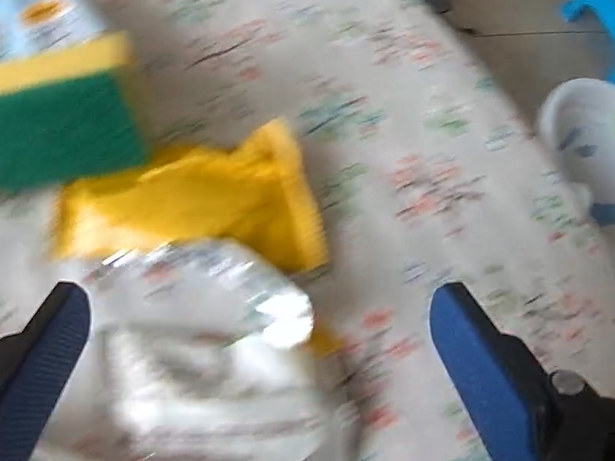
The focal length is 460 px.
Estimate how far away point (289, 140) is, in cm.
24.8
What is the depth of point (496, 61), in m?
0.791
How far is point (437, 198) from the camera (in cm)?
23.4
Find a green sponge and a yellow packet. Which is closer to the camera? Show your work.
Green sponge: at (51, 118), depth ≈ 18.1 cm
Yellow packet: at (252, 196), depth ≈ 21.2 cm
Comparison: 18.1 < 21.2
Closer to the camera: green sponge
